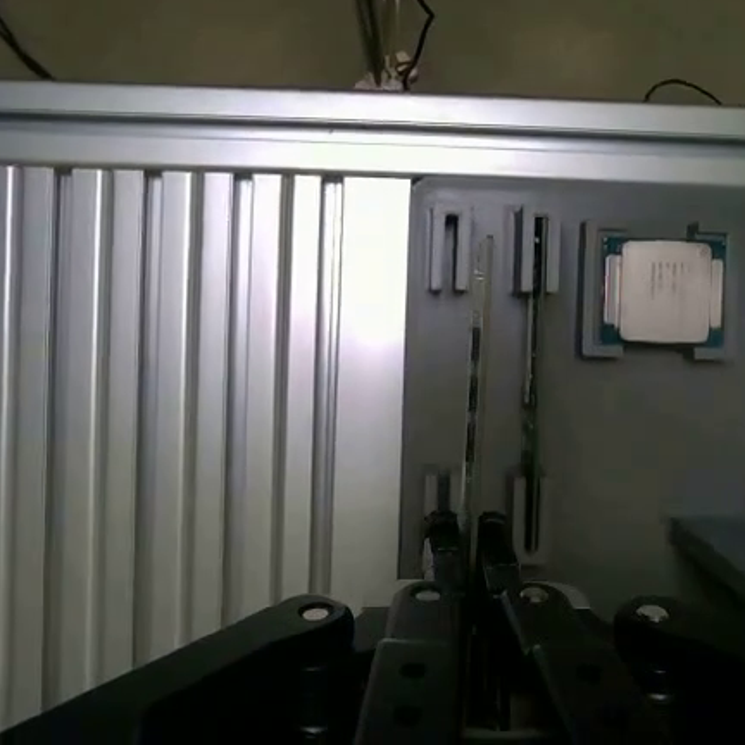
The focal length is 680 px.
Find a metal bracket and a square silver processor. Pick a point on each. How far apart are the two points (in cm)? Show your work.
Metal bracket: pixel (442, 214), depth: about 26.9 cm
Square silver processor: pixel (664, 287), depth: about 27.8 cm
Gap in the image plane: about 9.6 cm
Depth gap = 27.8 - 26.9 = 0.9 cm
Distance = sqrt(gap in the image plane^2 + depth gap^2) = sqrt(9.6^2 + 0.9^2) = 9.6 cm
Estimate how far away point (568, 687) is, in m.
0.080
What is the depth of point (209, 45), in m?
1.128
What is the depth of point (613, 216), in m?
0.292
